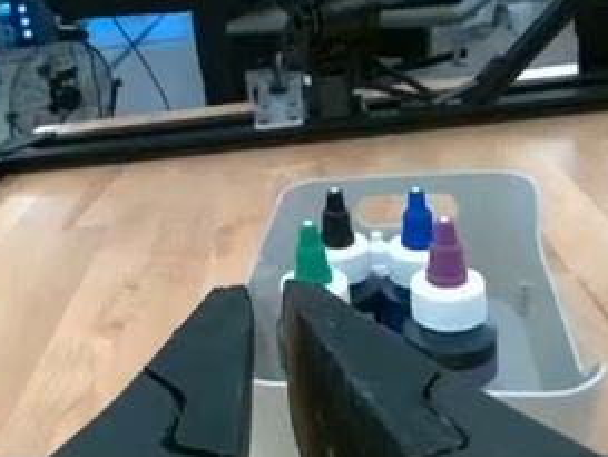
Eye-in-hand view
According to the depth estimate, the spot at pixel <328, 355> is 84 mm from the camera.
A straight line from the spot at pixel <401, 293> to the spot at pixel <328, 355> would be 240 mm long.
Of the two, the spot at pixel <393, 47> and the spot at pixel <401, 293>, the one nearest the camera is the spot at pixel <401, 293>.
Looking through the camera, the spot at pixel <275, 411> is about 287 mm away.
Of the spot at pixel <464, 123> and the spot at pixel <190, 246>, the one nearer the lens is the spot at pixel <190, 246>.
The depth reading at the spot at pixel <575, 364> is 318 mm.
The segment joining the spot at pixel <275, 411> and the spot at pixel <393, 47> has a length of 807 mm.
